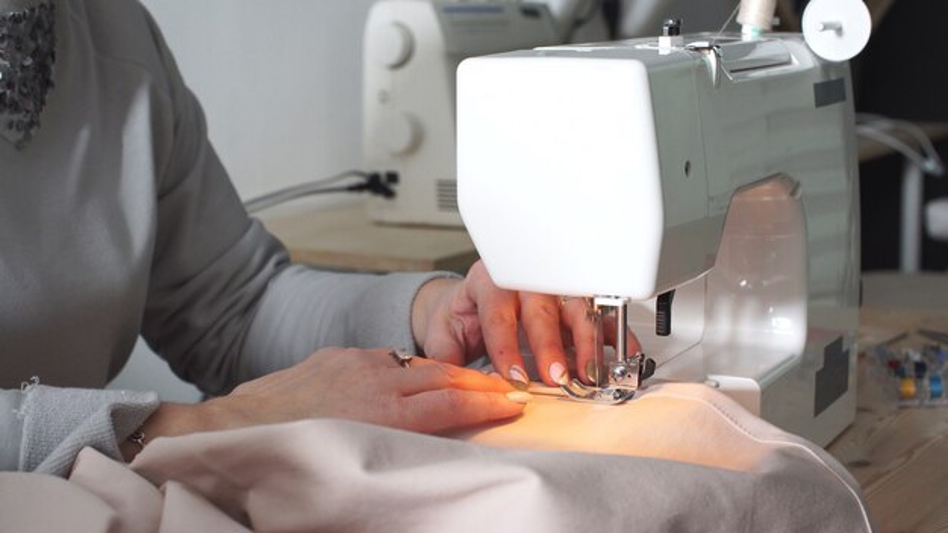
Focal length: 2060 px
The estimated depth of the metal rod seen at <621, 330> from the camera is 1000 mm.
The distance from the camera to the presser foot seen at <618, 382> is 1009 mm.
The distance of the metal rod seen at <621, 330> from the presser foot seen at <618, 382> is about 27 mm.
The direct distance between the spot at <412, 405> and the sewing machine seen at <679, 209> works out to 154 mm.
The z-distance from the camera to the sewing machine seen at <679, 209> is 961 mm.
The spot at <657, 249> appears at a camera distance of 950 mm.
